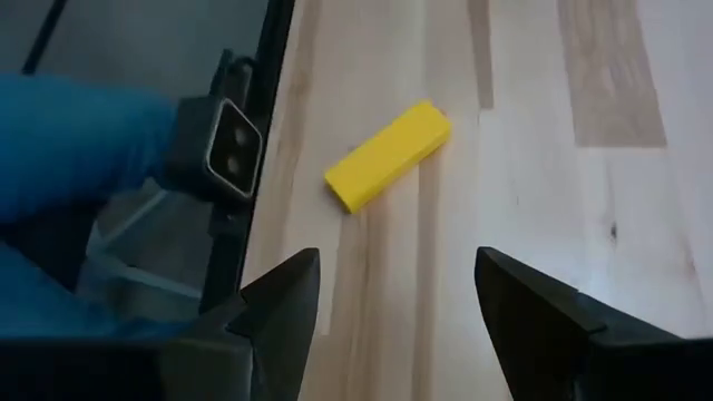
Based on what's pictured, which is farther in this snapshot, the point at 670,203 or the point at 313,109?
the point at 313,109

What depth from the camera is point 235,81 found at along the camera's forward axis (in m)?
0.213

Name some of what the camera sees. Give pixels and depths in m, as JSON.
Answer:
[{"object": "yellow block", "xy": [388, 155], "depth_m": 0.201}]

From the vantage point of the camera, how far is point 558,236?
186mm

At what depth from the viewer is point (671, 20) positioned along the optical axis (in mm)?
220

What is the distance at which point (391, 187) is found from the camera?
21.0 centimetres

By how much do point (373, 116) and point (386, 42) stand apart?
0.194 ft

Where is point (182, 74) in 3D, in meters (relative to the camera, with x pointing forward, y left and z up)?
(1.432, 0.715, 0.514)

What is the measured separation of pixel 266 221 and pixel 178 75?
58.61 inches

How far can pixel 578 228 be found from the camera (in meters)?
0.186

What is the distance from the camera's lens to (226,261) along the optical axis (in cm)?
20.7

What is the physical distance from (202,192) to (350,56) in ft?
0.444

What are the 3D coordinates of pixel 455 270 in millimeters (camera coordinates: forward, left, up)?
(189, -49, -35)

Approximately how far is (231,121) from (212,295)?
97 millimetres

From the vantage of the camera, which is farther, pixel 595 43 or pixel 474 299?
pixel 595 43

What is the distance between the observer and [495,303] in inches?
3.58

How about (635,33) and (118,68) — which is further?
(118,68)

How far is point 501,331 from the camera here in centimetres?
8.8
